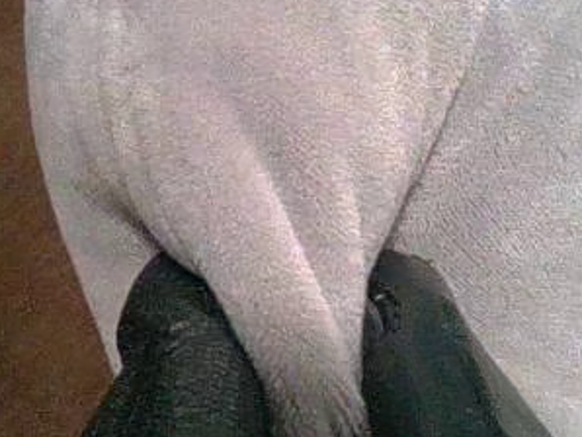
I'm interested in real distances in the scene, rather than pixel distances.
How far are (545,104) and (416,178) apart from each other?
2.2cm

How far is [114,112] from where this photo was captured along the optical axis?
87 millimetres

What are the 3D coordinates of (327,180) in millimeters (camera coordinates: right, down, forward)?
(3, -4, 79)

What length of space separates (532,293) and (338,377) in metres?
0.04

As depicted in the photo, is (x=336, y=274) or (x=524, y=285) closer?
(x=336, y=274)

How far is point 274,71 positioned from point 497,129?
0.111 ft

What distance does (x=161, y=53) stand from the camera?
0.287 ft

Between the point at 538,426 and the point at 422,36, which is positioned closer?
the point at 538,426

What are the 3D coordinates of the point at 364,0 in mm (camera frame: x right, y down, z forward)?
(8, -25, 91)

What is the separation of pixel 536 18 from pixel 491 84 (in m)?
0.01

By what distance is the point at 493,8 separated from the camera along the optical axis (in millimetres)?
102

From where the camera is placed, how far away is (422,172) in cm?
9.7

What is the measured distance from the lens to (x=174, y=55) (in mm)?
87

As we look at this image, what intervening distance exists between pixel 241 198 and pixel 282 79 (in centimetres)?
1.6

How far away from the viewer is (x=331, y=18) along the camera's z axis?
0.291 feet

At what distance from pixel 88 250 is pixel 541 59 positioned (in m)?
0.06

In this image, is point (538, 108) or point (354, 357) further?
point (538, 108)

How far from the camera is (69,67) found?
0.316 feet

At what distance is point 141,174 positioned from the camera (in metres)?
0.08

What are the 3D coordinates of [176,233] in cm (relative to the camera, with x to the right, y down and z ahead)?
(-1.1, 0.1, 7.5)

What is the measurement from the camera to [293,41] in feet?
0.28
